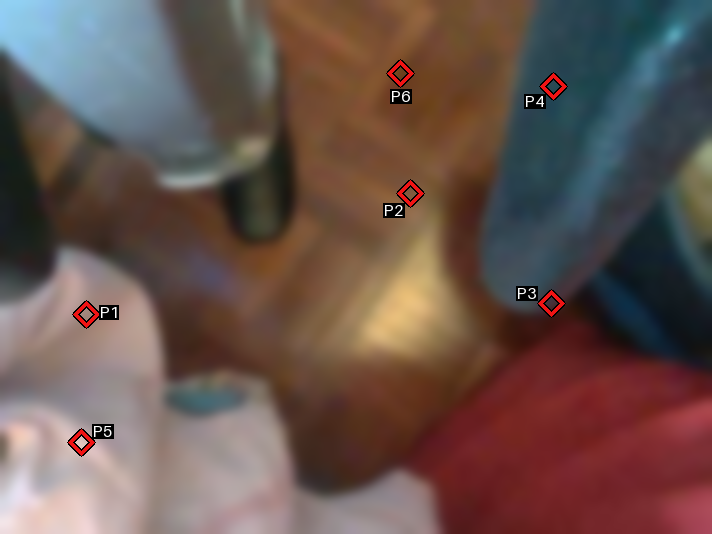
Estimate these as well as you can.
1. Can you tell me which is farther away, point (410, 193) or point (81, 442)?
point (410, 193)
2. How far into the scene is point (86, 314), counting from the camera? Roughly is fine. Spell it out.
twenty-nine centimetres
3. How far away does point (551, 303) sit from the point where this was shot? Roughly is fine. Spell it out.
ten centimetres
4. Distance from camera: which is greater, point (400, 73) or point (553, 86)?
point (400, 73)
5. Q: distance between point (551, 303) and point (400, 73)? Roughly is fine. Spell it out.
sixty centimetres
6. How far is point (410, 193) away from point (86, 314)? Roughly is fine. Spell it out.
forty-two centimetres
